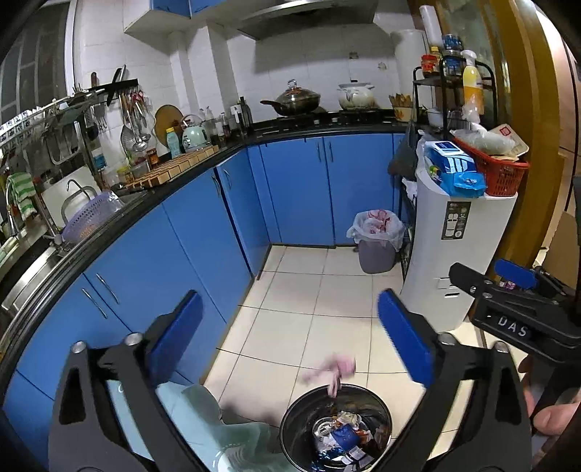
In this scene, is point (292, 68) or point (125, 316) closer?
point (125, 316)

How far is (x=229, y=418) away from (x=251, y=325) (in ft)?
1.683

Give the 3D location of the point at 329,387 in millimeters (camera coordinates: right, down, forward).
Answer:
(86, 329, 392)

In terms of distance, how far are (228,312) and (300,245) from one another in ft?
2.399

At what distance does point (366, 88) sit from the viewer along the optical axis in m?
1.079

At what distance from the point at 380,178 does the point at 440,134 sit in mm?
510

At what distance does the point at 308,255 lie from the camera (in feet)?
4.931

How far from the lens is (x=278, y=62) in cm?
133.3

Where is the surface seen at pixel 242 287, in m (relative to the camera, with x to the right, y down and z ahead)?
(-0.271, 0.305, 1.234)

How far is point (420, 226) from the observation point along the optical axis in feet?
2.183

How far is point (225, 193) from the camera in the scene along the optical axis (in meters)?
1.051

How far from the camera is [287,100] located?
1.226m

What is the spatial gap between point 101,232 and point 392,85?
5.985 ft

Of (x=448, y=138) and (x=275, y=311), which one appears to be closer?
(x=448, y=138)

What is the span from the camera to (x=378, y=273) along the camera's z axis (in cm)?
124.9

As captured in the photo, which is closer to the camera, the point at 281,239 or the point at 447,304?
the point at 447,304

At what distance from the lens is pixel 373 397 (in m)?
0.340
